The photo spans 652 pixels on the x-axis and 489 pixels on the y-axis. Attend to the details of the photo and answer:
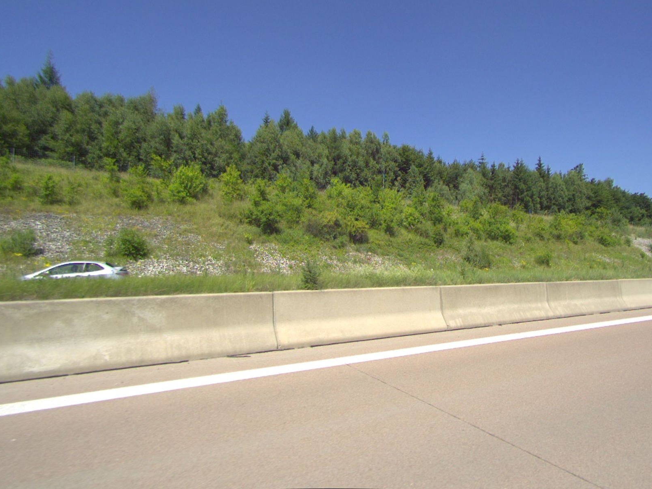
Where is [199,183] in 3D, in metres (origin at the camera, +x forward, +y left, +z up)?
(43.37, 13.59, 6.24)

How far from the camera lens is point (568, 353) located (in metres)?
5.82

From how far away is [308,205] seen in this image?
41130mm

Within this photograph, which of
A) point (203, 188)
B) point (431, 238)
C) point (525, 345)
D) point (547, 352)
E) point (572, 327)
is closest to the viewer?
point (547, 352)

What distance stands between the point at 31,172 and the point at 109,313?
39.1 meters

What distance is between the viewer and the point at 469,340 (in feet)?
21.4

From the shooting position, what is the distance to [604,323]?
830cm

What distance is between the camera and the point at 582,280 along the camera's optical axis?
10.5 meters

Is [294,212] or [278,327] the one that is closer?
[278,327]

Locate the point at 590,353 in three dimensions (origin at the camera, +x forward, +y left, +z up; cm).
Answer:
(583, -391, -154)

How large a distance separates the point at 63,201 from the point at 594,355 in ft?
120

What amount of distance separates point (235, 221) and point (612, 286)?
3051cm

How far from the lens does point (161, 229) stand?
32332 millimetres

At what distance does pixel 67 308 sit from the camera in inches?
190

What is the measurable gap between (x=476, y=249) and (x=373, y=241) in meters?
11.6

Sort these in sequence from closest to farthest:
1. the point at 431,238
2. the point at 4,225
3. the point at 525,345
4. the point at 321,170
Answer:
the point at 525,345 < the point at 4,225 < the point at 431,238 < the point at 321,170

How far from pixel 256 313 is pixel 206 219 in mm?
30846

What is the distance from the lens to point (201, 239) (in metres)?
32.5

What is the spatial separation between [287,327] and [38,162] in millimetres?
44493

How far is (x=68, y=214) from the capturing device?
30.8 m

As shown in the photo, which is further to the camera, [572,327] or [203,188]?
[203,188]

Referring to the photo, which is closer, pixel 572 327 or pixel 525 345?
pixel 525 345

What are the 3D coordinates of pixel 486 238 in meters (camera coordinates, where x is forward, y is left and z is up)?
(50.61, -20.47, 0.66)
